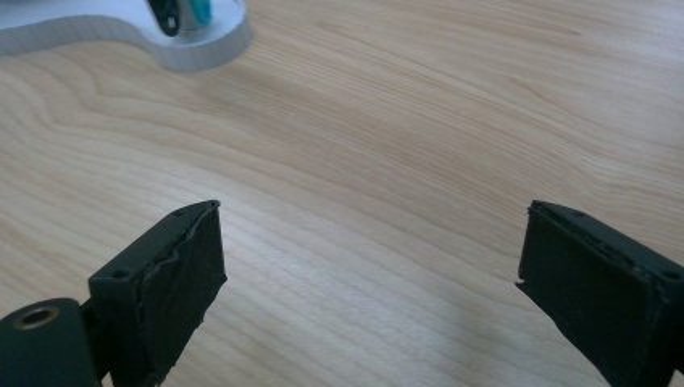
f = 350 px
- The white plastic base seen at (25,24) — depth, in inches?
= 7.7
